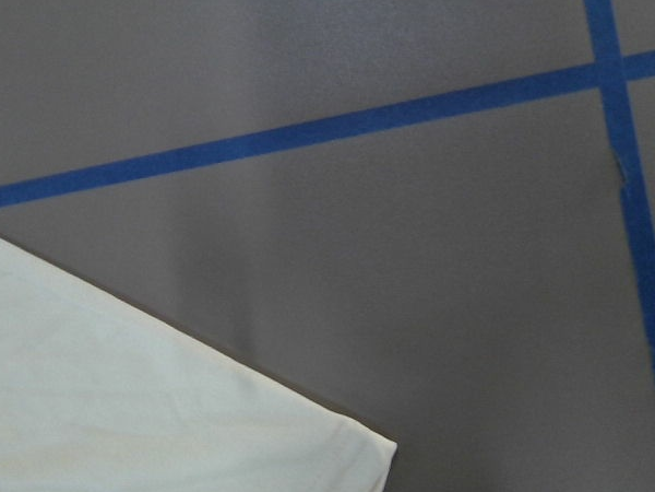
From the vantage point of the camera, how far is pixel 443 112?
8.20 inches

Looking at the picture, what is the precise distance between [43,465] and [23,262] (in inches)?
3.69

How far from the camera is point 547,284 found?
0.20 metres

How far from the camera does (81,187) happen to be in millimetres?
232

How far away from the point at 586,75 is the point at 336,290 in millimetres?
132

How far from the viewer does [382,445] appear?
0.20 meters

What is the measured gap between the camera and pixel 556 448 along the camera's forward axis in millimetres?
201

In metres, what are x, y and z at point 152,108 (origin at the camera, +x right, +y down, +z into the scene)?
(-0.079, -0.062, 0.227)

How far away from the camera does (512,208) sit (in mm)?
204

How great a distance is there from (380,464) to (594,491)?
0.277 ft

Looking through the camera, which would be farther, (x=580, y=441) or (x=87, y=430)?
(x=87, y=430)

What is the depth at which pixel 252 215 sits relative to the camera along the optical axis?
0.22 meters

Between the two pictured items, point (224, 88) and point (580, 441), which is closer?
point (580, 441)

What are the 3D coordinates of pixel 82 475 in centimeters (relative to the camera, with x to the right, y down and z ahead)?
(-11.1, 10.3, 22.6)

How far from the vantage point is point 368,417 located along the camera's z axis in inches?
8.34

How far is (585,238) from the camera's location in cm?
20.0

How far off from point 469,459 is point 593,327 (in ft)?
0.24

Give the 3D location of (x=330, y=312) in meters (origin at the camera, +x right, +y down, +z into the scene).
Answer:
(0.001, 0.028, 0.215)

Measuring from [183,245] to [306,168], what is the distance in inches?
2.53

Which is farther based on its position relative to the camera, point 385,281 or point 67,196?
point 67,196

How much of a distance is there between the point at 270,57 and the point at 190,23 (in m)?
0.04
